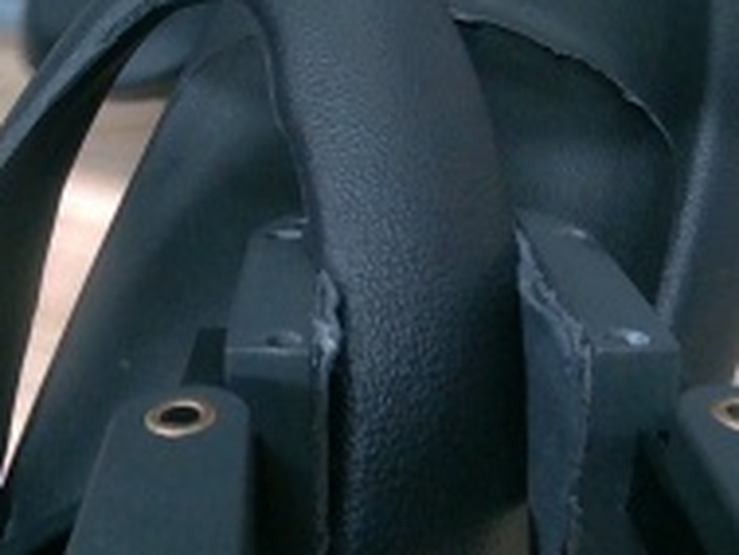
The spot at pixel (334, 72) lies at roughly 8.9 cm from the camera.
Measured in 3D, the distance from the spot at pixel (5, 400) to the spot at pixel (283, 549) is 11.5 cm.
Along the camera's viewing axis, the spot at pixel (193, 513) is 5.9 cm out.
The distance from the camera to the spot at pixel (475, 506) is 8.1 cm.
